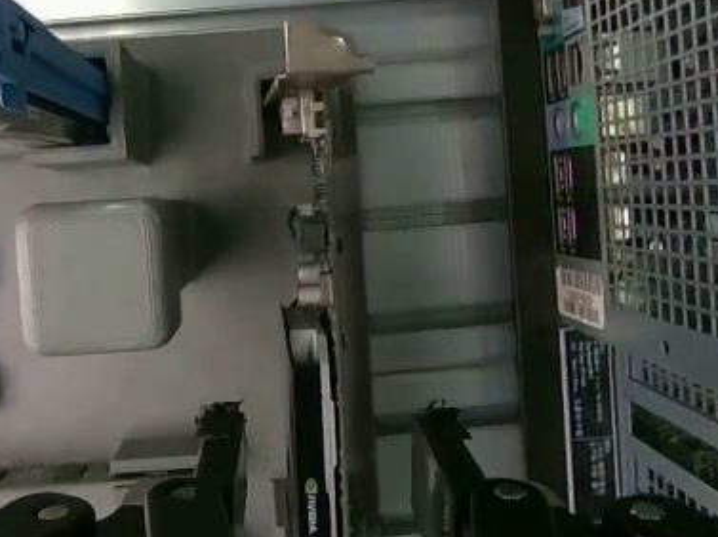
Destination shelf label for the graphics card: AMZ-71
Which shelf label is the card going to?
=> The card is going to the shelf labelled AMZ-71.
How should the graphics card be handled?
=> Hold it by its edges and avoid touching the circuit board or contacts.
The spot at pixel (160, 204) vs the spot at pixel (237, 61): is the first one nearer the camera? Yes or no?
=> yes
The spot at pixel (612, 534) is how far from the camera, in mm?
=> 104
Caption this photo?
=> Gripper over computer hardware
Need the closer of the gpu near (319, 490) and the spot at pixel (355, 69) to the camera.
=> spot at pixel (355, 69)
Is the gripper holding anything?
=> It doesn't appear to be gripping anything, though a graphics card is between its open fingers.
